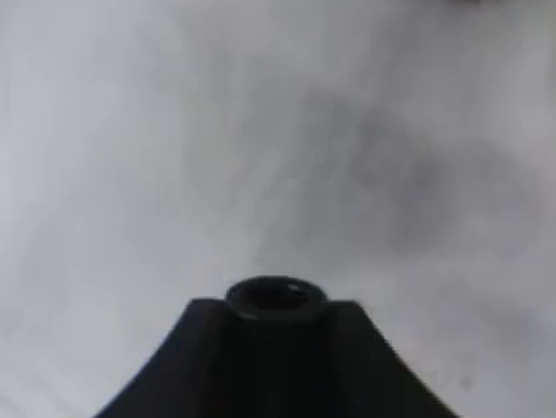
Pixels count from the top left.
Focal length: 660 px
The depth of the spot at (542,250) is 15.0 cm.
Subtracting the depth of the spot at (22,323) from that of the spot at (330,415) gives -6.6 cm.
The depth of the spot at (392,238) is 15.5 cm.
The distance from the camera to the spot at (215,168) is 15.9 cm.
